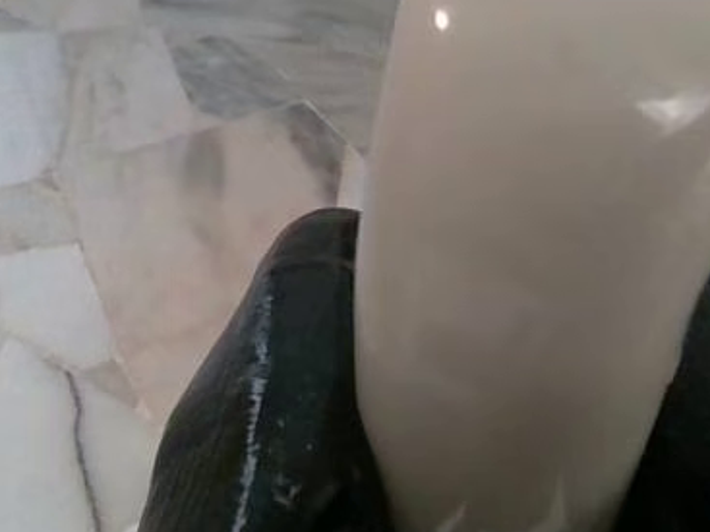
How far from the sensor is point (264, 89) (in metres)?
1.196

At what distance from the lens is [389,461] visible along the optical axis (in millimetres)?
62

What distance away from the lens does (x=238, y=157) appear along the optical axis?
1093 millimetres

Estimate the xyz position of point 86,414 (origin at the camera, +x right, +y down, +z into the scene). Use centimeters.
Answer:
(-28.1, 15.5, 82.0)

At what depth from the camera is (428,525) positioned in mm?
63

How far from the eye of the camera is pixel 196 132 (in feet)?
3.641

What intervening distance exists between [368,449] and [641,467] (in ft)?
0.069

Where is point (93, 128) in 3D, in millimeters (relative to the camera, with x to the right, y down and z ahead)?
(-365, -193, 1080)

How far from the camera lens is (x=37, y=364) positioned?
84.4 cm

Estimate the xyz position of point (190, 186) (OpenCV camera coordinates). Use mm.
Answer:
(-220, -107, 1041)

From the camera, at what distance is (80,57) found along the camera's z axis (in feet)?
3.842

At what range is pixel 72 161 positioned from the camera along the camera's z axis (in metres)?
1.032

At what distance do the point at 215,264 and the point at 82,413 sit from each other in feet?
0.795

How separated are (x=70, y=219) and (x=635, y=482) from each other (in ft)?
3.239

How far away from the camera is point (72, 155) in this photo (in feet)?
3.413
